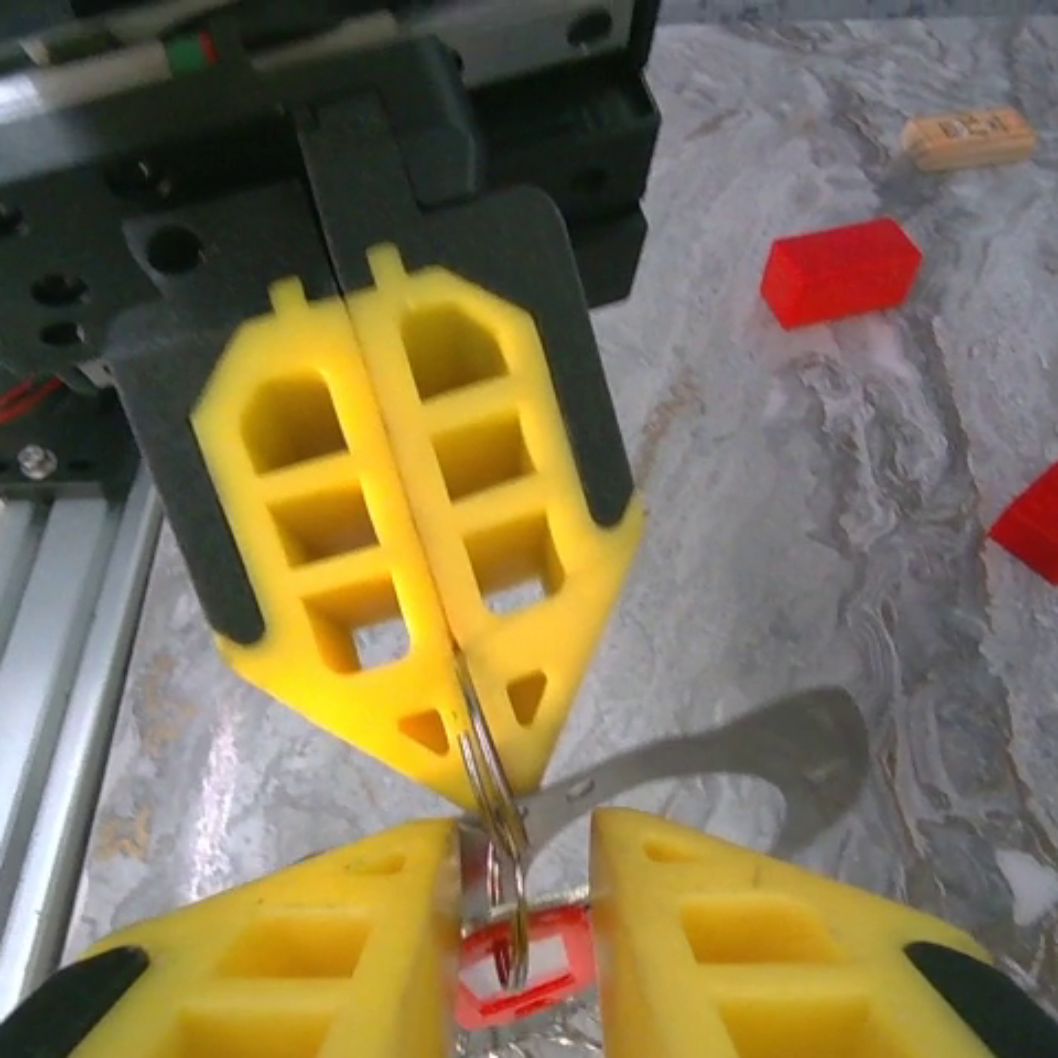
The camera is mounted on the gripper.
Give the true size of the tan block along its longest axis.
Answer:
2.7in
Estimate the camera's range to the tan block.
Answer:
17.8in
